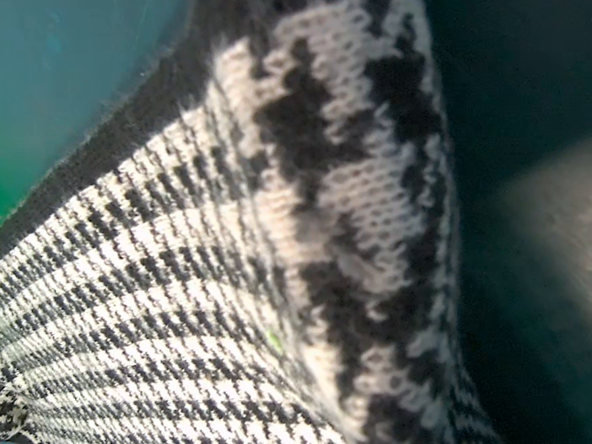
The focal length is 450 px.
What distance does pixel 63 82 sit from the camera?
22.4cm

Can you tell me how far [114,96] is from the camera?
0.205 metres

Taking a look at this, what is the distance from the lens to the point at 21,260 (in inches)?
12.81

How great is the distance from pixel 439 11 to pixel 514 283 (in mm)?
74

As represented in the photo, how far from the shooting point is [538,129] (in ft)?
0.334

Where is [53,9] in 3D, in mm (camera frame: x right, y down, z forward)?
(-93, -79, 204)

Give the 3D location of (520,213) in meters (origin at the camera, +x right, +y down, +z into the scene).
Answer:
(0.061, -0.002, 0.114)

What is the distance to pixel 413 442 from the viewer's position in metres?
0.080

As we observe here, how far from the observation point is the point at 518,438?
149 mm

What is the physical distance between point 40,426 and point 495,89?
491 millimetres

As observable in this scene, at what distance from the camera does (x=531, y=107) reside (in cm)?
10.1

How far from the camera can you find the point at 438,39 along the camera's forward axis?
0.109m

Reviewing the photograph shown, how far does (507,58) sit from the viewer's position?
0.328ft

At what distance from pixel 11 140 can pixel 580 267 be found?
29.0 cm

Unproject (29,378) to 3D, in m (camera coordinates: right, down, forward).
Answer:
(-0.207, 0.118, 0.419)
